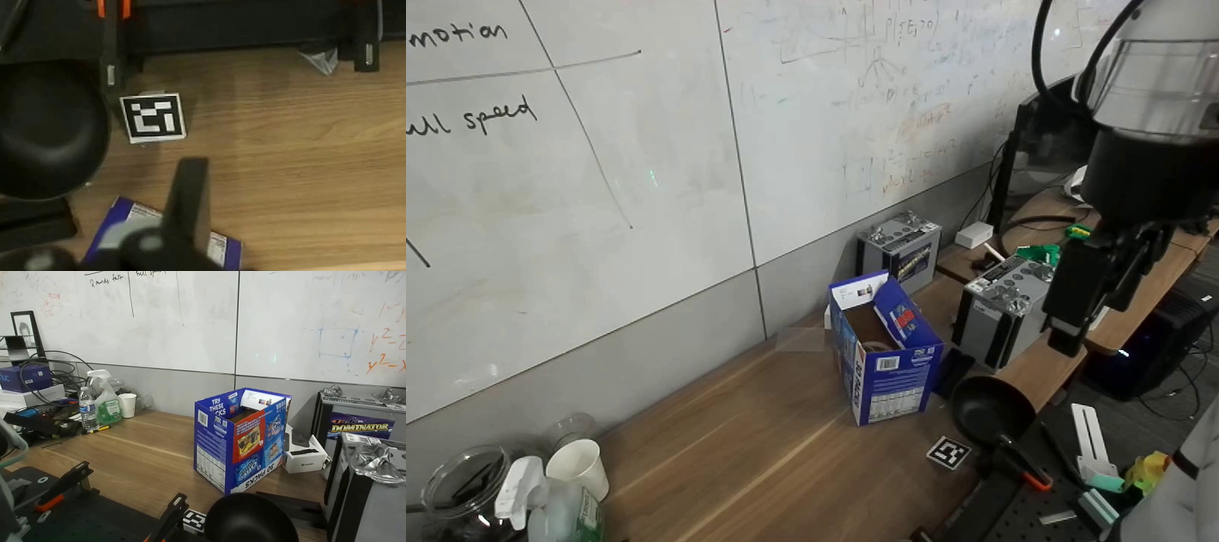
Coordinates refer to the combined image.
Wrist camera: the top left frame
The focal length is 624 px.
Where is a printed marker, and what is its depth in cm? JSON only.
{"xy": [154, 117], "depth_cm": 71.8}
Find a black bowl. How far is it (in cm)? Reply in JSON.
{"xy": [29, 134], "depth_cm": 72.9}
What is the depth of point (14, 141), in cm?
72.4
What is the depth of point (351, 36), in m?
0.591
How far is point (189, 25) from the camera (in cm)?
59.6
